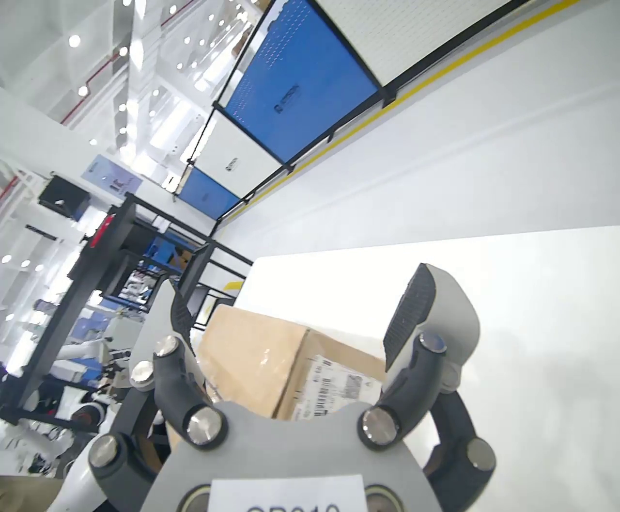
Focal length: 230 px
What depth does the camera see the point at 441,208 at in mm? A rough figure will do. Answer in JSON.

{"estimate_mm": 1122}

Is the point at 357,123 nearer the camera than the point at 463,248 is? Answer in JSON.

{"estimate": false}

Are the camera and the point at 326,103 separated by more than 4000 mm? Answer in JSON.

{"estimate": false}

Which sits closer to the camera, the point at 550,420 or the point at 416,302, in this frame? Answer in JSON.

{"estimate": "point at 416,302"}

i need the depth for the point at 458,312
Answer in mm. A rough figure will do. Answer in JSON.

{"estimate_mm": 74}

